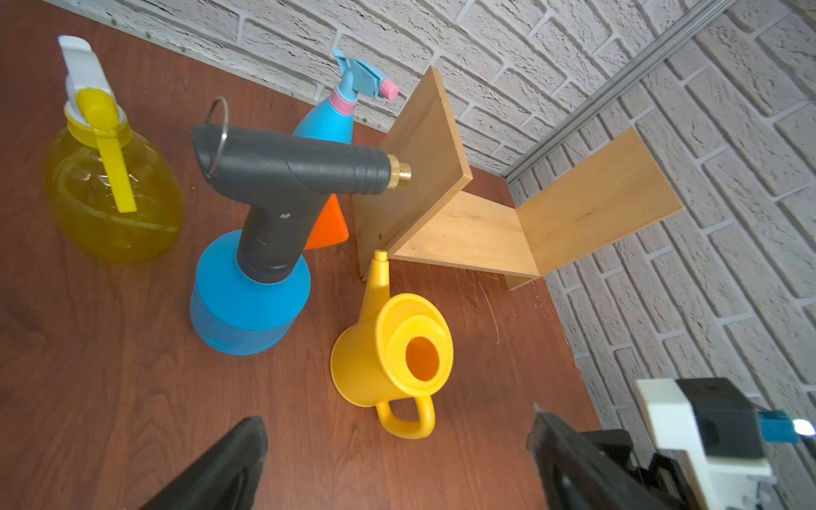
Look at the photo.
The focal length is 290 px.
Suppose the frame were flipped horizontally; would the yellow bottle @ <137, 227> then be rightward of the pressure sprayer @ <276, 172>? yes
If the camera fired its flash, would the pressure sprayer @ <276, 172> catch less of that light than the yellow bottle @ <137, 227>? no
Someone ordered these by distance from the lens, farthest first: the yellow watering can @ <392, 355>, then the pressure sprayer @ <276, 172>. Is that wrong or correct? correct
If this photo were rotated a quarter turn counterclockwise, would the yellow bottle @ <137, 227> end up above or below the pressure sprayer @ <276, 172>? below
